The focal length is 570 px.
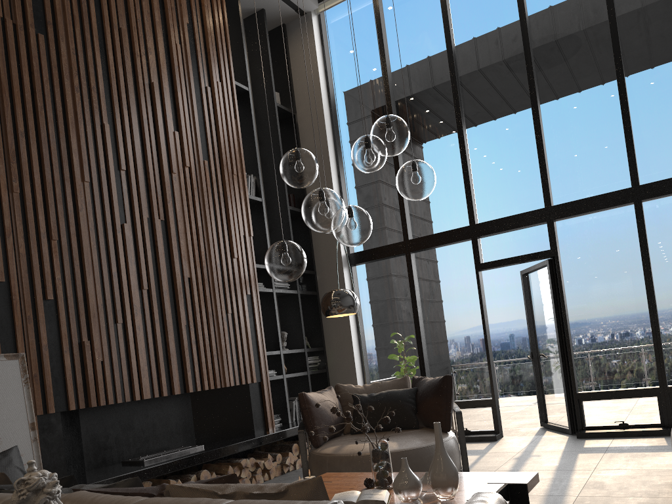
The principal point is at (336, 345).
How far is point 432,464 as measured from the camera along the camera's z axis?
293 centimetres

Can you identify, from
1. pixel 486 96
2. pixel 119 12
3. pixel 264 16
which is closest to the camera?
pixel 119 12

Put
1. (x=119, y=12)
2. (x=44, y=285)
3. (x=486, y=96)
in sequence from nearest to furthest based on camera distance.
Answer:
1. (x=44, y=285)
2. (x=119, y=12)
3. (x=486, y=96)

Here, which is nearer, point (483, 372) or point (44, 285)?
point (44, 285)

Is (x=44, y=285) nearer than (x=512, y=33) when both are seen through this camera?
Yes

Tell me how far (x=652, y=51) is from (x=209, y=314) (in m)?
5.18

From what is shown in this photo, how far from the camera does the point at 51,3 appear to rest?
4593 millimetres

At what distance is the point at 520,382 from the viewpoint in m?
11.1

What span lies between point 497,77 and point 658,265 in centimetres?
279

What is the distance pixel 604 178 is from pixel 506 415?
388 centimetres

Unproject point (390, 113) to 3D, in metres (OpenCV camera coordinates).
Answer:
(0.68, -2.92, 7.22)

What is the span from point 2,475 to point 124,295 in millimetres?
2589

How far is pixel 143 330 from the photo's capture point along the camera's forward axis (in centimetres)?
498

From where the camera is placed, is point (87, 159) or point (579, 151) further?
point (579, 151)

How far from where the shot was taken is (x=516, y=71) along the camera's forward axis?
650 centimetres

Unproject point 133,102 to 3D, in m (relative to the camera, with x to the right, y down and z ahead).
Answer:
(-1.82, -2.18, 5.15)

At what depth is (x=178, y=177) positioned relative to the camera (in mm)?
5528

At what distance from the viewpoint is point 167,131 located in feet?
18.0

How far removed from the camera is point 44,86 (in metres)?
4.44

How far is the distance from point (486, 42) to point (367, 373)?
4.22m

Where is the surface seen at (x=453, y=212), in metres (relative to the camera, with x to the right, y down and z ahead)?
(1.43, -1.60, 6.95)

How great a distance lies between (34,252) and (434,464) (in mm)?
3251

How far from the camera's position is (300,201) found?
7.75 metres
